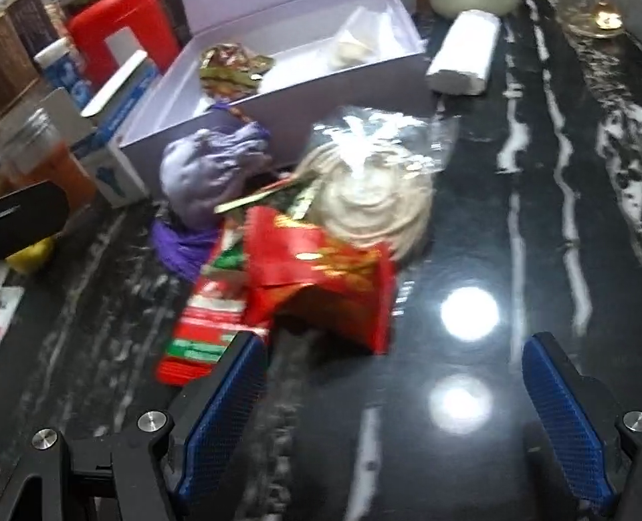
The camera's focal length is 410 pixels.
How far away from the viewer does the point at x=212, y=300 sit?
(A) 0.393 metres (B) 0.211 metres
(B)
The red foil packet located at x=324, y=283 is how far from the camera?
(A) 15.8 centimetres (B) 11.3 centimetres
(A)
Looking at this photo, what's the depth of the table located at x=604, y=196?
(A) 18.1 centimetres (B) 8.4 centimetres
(A)
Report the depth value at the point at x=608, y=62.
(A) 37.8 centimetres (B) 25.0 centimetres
(B)
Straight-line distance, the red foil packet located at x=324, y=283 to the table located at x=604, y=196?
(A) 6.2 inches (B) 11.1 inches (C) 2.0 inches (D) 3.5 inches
(A)
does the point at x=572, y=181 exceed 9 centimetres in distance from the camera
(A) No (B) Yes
(B)
